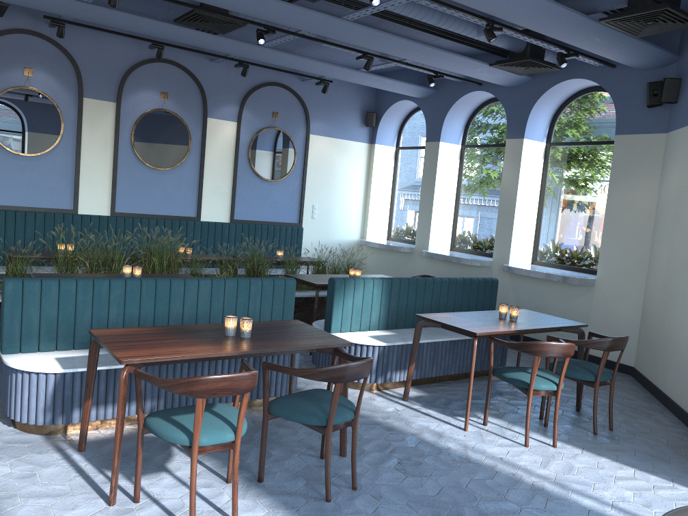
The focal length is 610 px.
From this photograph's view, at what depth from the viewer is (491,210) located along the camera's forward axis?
9.11 meters

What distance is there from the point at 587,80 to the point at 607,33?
175 cm

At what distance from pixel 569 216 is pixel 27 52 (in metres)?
7.21

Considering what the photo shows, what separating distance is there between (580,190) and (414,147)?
3366mm

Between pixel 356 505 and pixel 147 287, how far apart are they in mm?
2203

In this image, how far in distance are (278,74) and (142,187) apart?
9.15ft

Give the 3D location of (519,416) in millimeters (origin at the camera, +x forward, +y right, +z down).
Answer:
(5043, 1462, 1320)

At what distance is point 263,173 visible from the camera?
9573mm

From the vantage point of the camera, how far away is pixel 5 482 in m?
3.23

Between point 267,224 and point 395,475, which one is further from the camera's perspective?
point 267,224

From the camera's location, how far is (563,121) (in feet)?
26.7

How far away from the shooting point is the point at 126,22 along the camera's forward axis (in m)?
6.78

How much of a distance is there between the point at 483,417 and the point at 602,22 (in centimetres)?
353

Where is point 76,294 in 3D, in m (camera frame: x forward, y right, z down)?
(4.18, -1.85, 0.25)

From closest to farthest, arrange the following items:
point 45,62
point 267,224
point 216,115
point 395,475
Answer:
point 395,475
point 45,62
point 216,115
point 267,224

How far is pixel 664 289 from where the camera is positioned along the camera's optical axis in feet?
20.0

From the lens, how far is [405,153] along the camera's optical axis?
10732 millimetres

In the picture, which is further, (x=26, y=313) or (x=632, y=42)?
(x=632, y=42)

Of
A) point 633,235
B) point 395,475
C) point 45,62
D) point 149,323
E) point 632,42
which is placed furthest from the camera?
point 45,62

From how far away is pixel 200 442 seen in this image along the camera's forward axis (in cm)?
292

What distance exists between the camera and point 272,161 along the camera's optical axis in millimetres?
9642

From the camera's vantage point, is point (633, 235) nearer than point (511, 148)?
Yes

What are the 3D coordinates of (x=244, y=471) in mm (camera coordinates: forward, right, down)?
(3596, -589, 1271)
